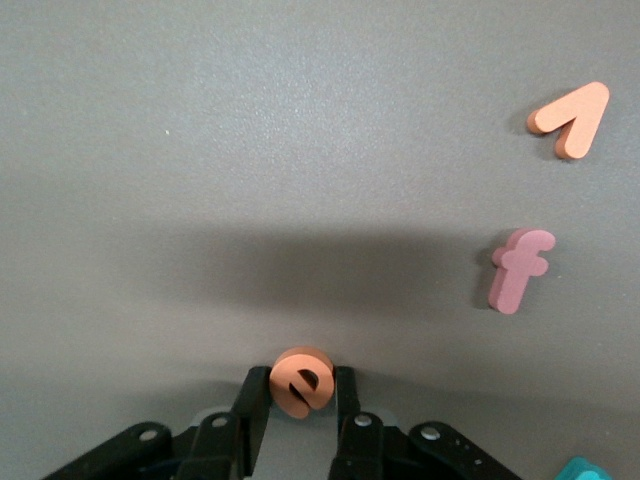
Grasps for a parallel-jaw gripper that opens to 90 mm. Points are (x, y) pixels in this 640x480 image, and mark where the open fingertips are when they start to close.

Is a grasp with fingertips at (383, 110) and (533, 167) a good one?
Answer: No

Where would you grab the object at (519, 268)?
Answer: [[463, 256], [561, 281]]

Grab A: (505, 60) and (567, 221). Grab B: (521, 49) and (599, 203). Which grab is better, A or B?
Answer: B

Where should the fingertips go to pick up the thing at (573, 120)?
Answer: [[556, 58], [576, 187]]

